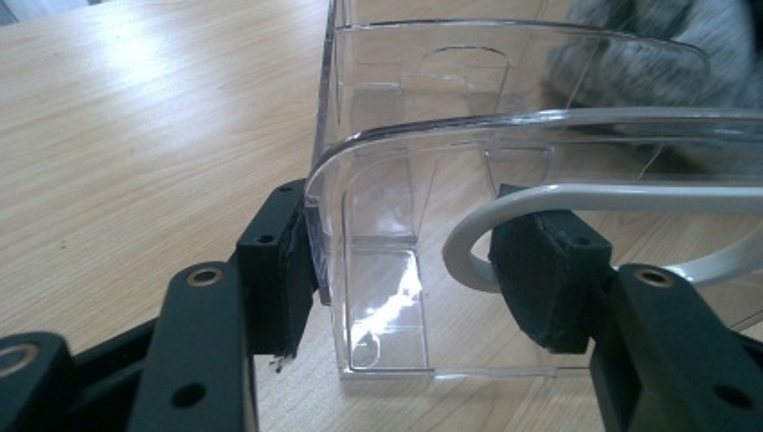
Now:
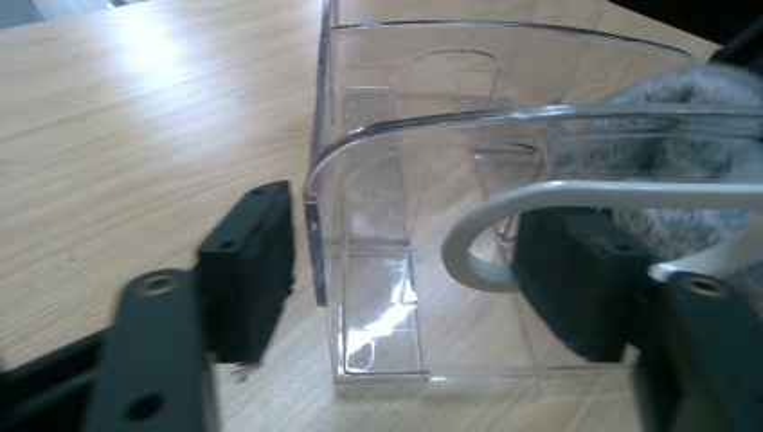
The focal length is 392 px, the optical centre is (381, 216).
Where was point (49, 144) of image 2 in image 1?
[34, 141]
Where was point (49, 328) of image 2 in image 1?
[46, 310]
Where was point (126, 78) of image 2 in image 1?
[106, 74]
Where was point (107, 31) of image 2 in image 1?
[83, 29]
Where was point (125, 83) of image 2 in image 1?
[105, 79]
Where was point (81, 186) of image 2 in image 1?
[68, 178]
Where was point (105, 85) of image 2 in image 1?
[85, 82]
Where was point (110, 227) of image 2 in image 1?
[99, 216]
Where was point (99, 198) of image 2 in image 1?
[87, 189]
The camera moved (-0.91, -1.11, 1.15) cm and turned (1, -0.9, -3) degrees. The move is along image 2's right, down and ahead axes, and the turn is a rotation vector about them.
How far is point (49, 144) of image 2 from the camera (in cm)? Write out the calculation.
Match in image 1: (34, 141)
Lens distortion: small
Corrected for the turn = (34, 141) rotated by (-1, 0.9, 3) degrees = (50, 131)
Disparity in y = 131 - 144 = -13 px
Pixels from centre = 131 - 216 = -85 px
Depth = (focal length * move down - pixels from centre * move ahead) / disparity = (392 * (-1.11) - (-85) * 1.15) / (-13) = (-435.12 - (-97.75)) / (-13) = -337.37 / (-13) = 26.0 cm
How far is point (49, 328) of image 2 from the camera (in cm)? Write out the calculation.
Match in image 1: (46, 310)
Lens distortion: small
Corrected for the turn = (46, 310) rotated by (-1, 0.9, 3) degrees = (51, 299)
Disparity in y = 299 - 328 = -29 px
Pixels from centre = 299 - 216 = 83 px
Depth = (focal length * move down - pixels from centre * move ahead) / disparity = (392 * (-1.11) - 83 * 1.15) / (-29) = (-435.12 - 95.45) / (-29) = -530.57 / (-29) = 18.3 cm
